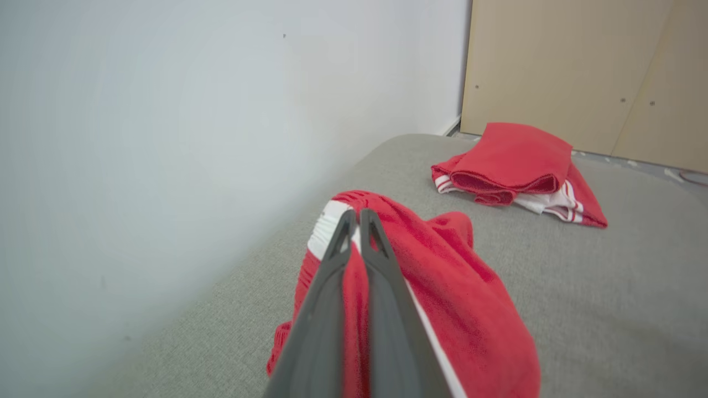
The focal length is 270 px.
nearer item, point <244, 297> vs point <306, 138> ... Point <244, 297>.
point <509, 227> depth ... 276 mm.
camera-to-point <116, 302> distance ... 309 mm.
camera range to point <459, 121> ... 1092 mm.
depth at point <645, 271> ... 222 mm.
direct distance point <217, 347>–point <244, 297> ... 48 mm.
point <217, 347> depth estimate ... 213 mm.
